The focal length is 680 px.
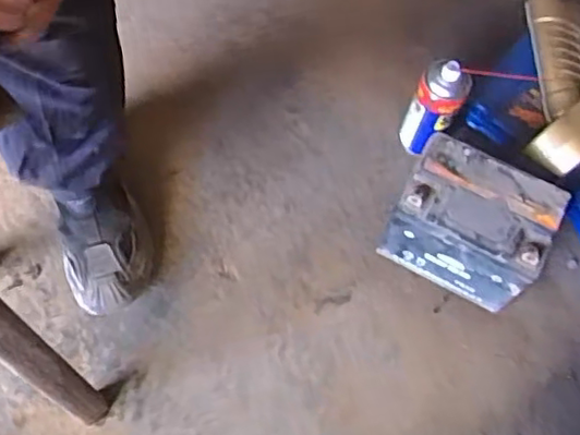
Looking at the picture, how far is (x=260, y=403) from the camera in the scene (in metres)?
0.871

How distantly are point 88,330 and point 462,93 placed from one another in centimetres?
57.6

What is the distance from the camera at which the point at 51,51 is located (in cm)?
63.9

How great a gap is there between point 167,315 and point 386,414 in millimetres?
309

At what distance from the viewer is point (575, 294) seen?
0.977 meters

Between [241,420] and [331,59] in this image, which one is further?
[331,59]

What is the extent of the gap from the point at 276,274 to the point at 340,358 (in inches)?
5.81

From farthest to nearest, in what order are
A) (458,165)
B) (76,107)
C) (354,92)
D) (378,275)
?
(354,92), (378,275), (458,165), (76,107)

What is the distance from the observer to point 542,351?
95.2 cm

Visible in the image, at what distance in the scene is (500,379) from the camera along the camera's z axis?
905 mm

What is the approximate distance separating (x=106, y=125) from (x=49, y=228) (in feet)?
0.617

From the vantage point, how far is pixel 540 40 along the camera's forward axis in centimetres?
100.8

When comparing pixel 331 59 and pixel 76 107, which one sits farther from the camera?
pixel 331 59

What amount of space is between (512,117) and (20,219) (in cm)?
71.7

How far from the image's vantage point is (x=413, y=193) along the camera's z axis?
82.6cm

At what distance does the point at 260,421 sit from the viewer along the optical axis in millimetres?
864

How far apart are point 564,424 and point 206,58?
0.752 meters

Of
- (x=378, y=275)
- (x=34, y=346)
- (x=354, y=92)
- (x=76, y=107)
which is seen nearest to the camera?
(x=34, y=346)

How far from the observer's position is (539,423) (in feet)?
2.907

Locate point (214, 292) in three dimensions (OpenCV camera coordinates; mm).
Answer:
(-102, 101, 918)

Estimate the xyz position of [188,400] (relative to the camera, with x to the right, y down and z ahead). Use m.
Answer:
(-0.128, 0.229, 0.861)

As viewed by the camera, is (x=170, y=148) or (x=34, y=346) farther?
(x=170, y=148)

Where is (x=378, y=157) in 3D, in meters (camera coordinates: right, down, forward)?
(0.137, -0.093, 1.051)
